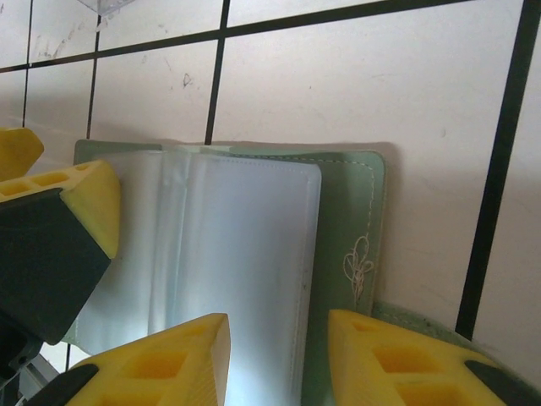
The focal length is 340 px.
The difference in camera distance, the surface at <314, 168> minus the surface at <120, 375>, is 4.0cm.
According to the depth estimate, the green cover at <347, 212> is 10.0cm from the camera.
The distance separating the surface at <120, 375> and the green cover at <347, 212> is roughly 7.1cm.
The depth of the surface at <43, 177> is 12.2cm.
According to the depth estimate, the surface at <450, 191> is 8.5cm from the camera.
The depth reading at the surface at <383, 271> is 9.5cm.
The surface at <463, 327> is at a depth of 8.3cm.
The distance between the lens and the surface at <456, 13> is 8.5cm.
